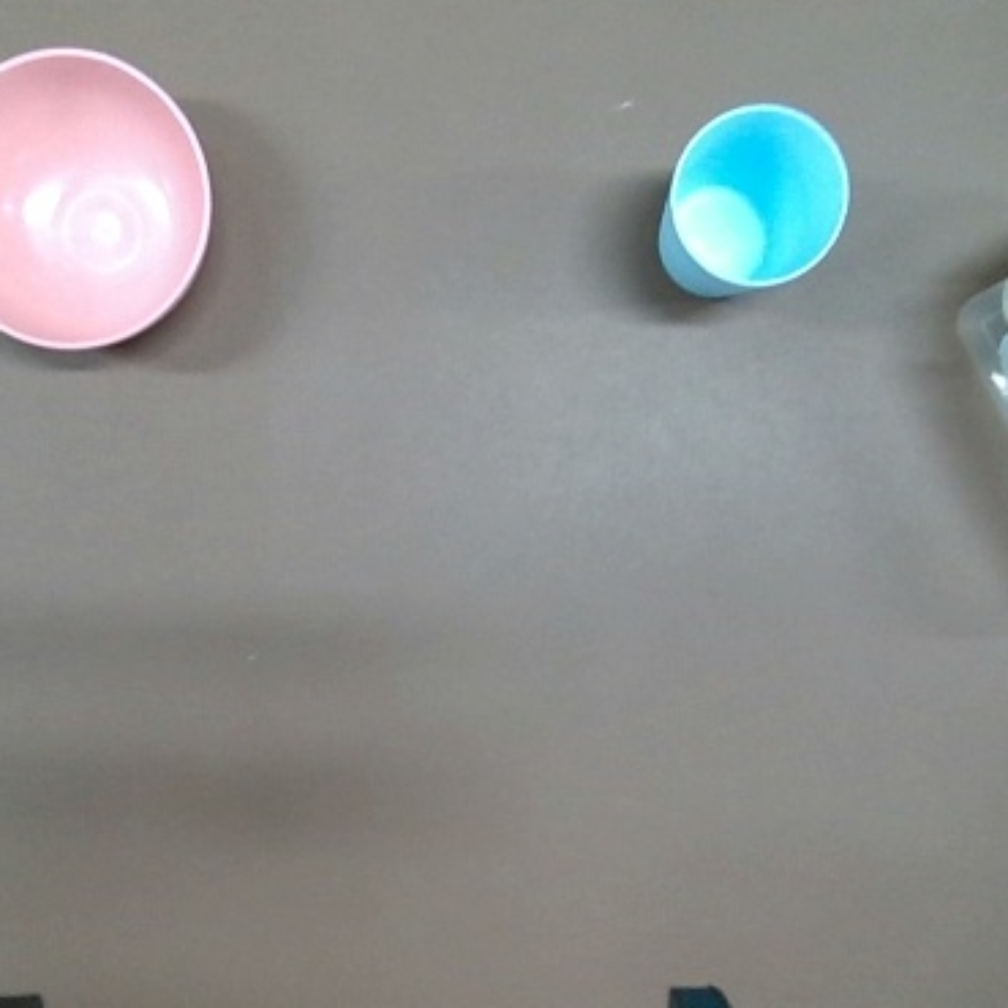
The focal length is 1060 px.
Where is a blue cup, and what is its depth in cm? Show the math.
Position in the image: (756, 213)
Edge pixels: (754, 104), (754, 290)
Span in the image = 290 - 104 = 186 px
Actual span: about 8.8 cm
Depth = focal length * actual span / span in the image = 1060 * 8.8 / 186 = 50.2 cm
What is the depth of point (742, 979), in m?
0.580
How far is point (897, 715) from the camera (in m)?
0.561
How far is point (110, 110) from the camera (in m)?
0.506
